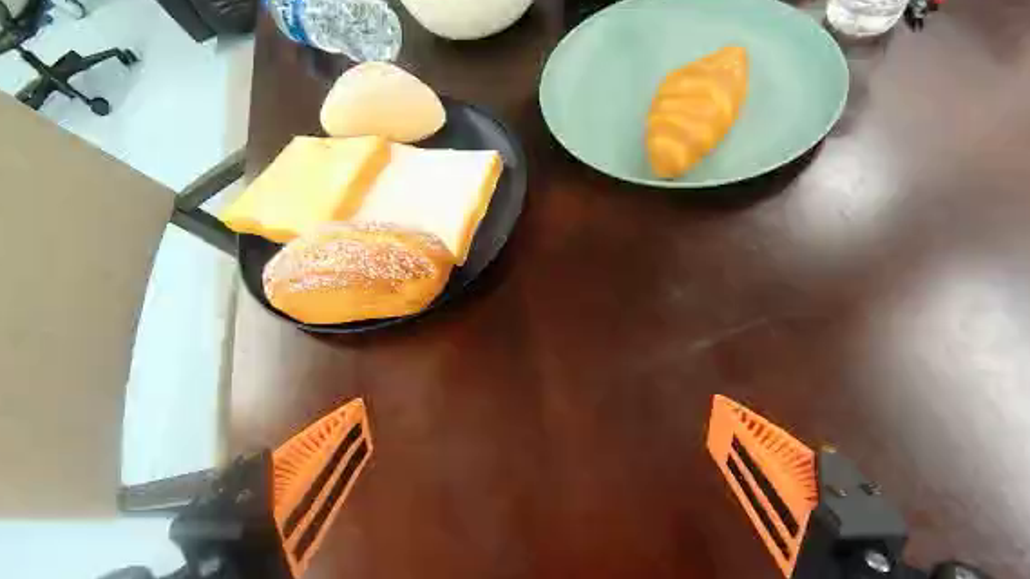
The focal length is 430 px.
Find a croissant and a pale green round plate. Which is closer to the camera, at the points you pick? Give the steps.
Croissant: pixel (699, 109), depth ≈ 32.5 cm
Pale green round plate: pixel (589, 105), depth ≈ 39.1 cm
Compare the depths: 32.5 < 39.1
Answer: croissant
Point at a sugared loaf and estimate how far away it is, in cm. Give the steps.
Location: (361, 274)
Edge pixels: (265, 281), (448, 261)
Size in pixels = √((448 − 265)² + (281 − 261)²) = 184 px
Physical size ≈ 12.3 cm
Depth = focal length × physical size / size in pixels = 430 × 12.3 / 184 = 28.7 cm
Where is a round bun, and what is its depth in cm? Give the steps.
Location: (384, 102)
Edge pixels: (327, 98), (442, 105)
Size in pixels = √((442 − 327)² + (105 − 98)²) = 115 px
Physical size ≈ 9.9 cm
Depth = focal length × physical size / size in pixels = 430 × 9.9 / 115 = 37.0 cm
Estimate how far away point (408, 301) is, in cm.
28.8
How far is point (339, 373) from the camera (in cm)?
31.6
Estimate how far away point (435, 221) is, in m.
0.338
